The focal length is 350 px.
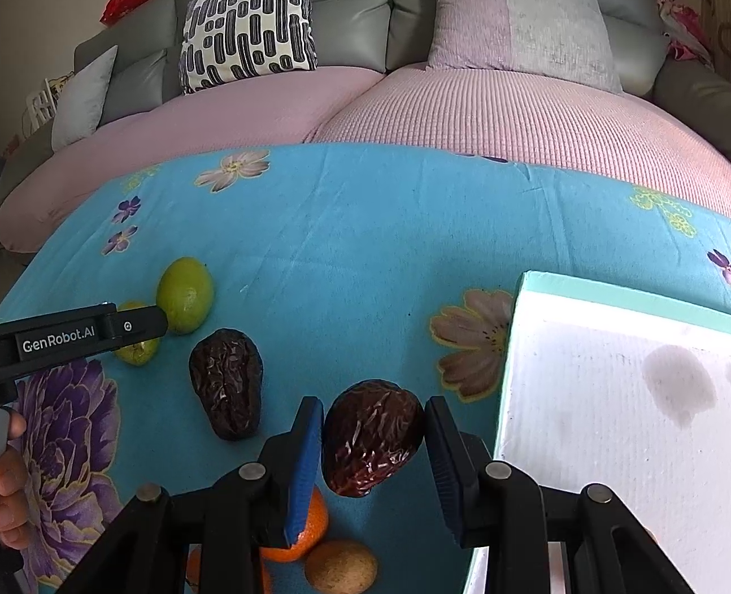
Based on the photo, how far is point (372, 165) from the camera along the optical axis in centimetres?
29.4

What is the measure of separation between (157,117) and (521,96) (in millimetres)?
759

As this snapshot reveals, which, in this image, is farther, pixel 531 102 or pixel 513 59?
pixel 513 59

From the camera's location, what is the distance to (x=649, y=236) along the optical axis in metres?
0.206

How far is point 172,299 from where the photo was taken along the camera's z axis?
0.188 m

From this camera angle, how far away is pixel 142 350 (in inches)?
6.81

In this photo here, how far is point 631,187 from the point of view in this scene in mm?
254

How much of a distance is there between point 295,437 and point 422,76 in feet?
2.078

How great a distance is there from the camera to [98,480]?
0.427ft

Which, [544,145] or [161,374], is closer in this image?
[161,374]

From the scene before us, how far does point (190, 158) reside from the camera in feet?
1.230

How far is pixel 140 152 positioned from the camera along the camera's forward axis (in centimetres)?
49.7

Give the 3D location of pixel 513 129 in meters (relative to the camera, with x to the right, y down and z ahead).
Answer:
(0.170, -0.197, 0.343)

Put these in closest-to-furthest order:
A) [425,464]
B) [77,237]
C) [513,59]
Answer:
1. [425,464]
2. [77,237]
3. [513,59]

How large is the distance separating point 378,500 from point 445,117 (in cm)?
40.1

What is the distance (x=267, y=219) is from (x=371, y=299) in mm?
122

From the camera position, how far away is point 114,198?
34.5 cm

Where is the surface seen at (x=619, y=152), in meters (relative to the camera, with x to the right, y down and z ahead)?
(0.301, -0.179, 0.306)

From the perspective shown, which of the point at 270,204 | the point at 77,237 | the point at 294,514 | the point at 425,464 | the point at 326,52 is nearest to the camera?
the point at 294,514

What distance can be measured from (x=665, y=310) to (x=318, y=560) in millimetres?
204

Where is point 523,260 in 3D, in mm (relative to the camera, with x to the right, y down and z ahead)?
(101, -24, 204)

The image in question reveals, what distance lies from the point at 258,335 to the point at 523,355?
0.143 meters

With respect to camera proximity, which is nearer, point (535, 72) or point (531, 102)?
point (531, 102)
